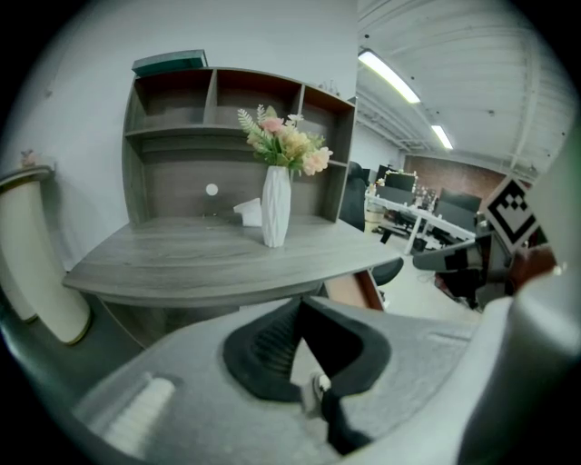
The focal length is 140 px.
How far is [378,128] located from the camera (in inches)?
127.84

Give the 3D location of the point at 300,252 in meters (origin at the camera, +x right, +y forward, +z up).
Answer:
(0.011, 0.393, -0.065)

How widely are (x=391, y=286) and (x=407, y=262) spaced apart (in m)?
0.891

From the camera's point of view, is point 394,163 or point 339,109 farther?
point 394,163

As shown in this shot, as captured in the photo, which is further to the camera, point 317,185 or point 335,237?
point 317,185

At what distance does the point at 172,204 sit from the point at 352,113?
36.57 inches

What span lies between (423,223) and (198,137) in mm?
4081

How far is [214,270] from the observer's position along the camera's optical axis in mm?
275

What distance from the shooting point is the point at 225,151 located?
1.649 ft

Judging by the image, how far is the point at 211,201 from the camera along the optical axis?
1.823ft

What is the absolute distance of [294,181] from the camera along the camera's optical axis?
667mm

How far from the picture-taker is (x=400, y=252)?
2198mm

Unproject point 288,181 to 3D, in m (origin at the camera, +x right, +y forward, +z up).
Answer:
(-0.020, 0.334, 0.125)

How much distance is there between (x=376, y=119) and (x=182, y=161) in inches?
182.73

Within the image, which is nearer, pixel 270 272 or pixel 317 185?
pixel 270 272

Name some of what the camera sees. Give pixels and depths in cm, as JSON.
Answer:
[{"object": "drawer", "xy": [349, 289], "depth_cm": 46.8}]

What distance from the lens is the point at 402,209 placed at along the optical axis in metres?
2.153

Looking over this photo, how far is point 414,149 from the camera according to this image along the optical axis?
3730 millimetres
